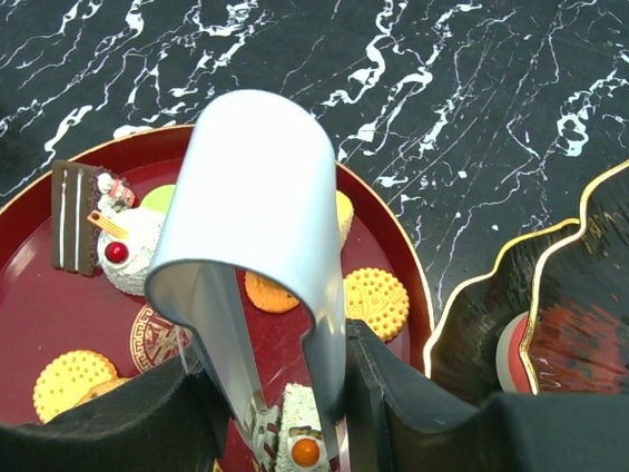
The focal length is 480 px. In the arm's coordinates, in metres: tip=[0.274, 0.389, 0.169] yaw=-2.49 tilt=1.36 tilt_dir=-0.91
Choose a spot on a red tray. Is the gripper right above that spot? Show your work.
Red tray: at (32, 312)
Where the gripper would land: (307, 406)
Error right in the picture ≈ -0.181 m
Error up in the picture ≈ 0.071 m
Picture right, in the arm's axes = (cos(yaw), sin(yaw)) = (cos(-2.49), sin(-2.49)) = (-0.795, -0.606)
Picture up, in the arm's axes = (-sin(yaw), cos(yaw)) = (0.606, -0.795)
Move = error right × picture right + error up × picture up = -0.181 × (-0.795, -0.606) + 0.071 × (0.606, -0.795) = (0.187, 0.053) m
New position = tip + move = (0.274, 0.389) + (0.187, 0.053) = (0.461, 0.442) m
Distance to move = √(0.187² + 0.053²) = 0.194 m
Lined up (within 0.02 m)? 0.194 ≥ 0.02, so no
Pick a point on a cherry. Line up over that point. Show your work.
Cherry: at (117, 251)
Where the gripper would land: (307, 406)
Error right in the picture ≈ -0.111 m
Error up in the picture ≈ 0.091 m
Picture right, in the arm's axes = (cos(yaw), sin(yaw)) = (cos(-2.49), sin(-2.49)) = (-0.795, -0.606)
Picture up, in the arm's axes = (-sin(yaw), cos(yaw)) = (0.606, -0.795)
Move = error right × picture right + error up × picture up = -0.111 × (-0.795, -0.606) + 0.091 × (0.606, -0.795) = (0.143, -0.005) m
New position = tip + move = (0.274, 0.389) + (0.143, -0.005) = (0.417, 0.384) m
Distance to move = √(0.143² + (-0.005)²) = 0.143 m
Lined up to begin with (within 0.02 m)? 0.143 ≥ 0.02, so no
